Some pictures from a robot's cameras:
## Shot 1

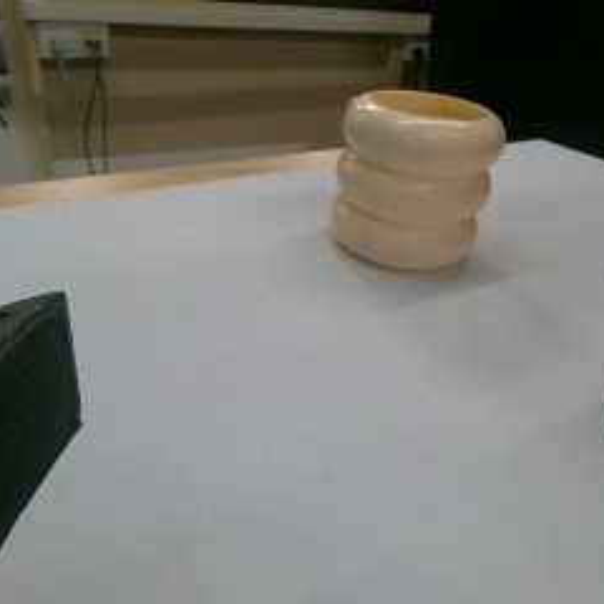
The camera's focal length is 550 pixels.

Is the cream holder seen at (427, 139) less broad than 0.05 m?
no
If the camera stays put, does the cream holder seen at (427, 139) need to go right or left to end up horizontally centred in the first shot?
left
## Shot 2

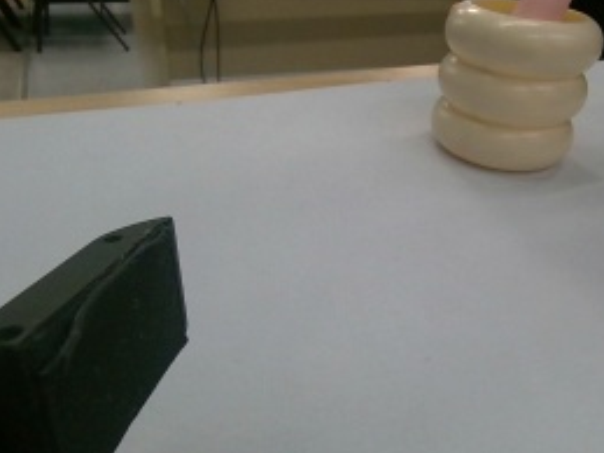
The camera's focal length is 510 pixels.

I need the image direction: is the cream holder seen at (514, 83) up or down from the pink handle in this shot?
down
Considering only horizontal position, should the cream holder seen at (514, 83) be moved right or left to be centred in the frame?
left
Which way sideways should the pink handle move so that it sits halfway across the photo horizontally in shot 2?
left
